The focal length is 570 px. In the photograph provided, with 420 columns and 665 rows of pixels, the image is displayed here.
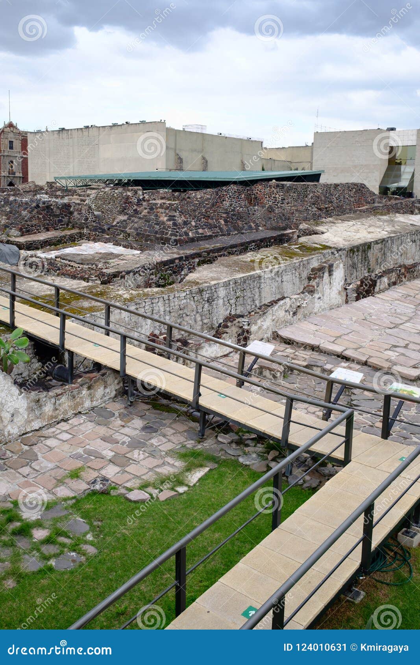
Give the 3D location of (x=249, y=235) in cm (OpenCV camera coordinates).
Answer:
(111, -273, 1614)

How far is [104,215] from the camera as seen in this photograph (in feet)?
54.4

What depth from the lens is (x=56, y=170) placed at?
3875 centimetres

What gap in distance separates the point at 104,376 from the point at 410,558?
13.7 ft

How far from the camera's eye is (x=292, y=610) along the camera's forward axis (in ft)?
11.4

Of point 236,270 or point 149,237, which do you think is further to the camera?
point 149,237

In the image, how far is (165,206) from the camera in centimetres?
1544

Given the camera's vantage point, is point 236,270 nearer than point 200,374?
No

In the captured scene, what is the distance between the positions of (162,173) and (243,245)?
12.3 m

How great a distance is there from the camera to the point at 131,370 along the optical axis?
7.16m

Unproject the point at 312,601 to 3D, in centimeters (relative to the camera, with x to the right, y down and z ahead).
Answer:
(65, 169, 360)

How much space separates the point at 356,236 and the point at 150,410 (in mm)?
12054

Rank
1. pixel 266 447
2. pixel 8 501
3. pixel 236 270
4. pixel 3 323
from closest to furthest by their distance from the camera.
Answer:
pixel 8 501 → pixel 266 447 → pixel 3 323 → pixel 236 270

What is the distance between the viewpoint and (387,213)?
2481 cm

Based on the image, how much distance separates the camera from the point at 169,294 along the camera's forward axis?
9.69 meters

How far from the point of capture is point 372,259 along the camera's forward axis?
17.0 meters

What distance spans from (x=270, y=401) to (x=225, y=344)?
0.87m

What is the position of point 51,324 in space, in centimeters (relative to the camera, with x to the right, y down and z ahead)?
(-231, -12, 831)

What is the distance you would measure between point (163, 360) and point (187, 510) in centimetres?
286

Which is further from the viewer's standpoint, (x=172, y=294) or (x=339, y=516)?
(x=172, y=294)

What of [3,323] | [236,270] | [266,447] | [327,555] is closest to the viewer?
[327,555]

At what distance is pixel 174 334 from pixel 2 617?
6403mm

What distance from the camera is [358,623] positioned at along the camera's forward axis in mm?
3820
